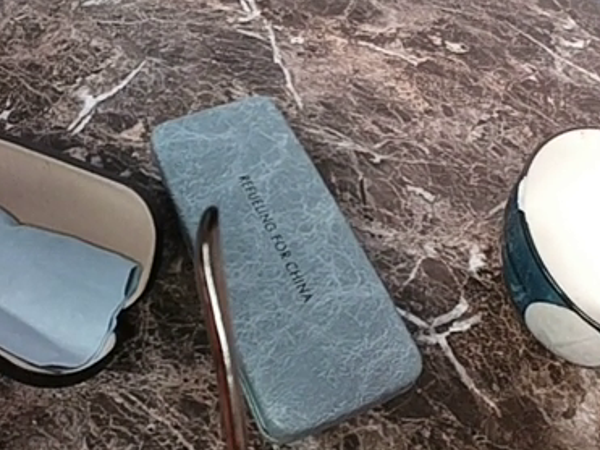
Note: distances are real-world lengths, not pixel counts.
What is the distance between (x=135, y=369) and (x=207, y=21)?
24.1cm

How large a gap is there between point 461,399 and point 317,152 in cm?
15.0

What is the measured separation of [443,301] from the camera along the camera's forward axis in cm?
26.0

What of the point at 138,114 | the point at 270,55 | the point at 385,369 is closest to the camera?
the point at 385,369

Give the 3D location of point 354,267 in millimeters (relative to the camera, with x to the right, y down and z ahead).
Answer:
(23, 18, 228)

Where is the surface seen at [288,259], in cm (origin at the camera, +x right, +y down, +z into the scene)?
(-0.5, 1.4, 22.7)

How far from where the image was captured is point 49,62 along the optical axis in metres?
0.334

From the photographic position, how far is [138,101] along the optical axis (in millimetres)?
318

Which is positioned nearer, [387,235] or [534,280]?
[534,280]

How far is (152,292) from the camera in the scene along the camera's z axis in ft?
0.830

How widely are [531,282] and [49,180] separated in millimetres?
214

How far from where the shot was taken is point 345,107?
323 mm

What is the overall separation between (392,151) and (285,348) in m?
0.145

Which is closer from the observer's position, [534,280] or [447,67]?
[534,280]

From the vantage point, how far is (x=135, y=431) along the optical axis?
21.8 centimetres

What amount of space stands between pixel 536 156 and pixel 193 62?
0.706ft

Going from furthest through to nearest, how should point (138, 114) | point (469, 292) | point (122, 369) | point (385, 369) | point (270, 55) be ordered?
1. point (270, 55)
2. point (138, 114)
3. point (469, 292)
4. point (122, 369)
5. point (385, 369)

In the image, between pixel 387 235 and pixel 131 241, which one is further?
pixel 387 235

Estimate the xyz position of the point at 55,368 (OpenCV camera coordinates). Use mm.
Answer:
(-95, 57, 198)

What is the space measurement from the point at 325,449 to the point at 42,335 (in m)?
0.133

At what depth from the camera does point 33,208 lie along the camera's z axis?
0.821 feet

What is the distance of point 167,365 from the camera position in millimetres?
235

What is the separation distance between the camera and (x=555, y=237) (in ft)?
0.681
